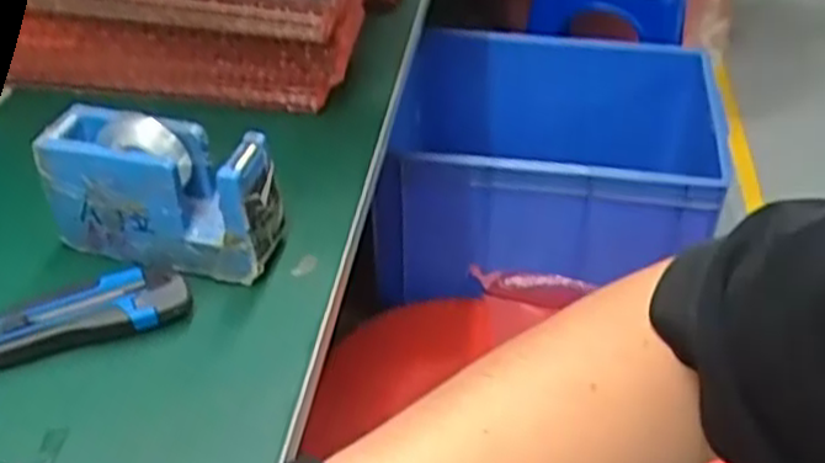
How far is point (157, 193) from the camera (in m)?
0.486
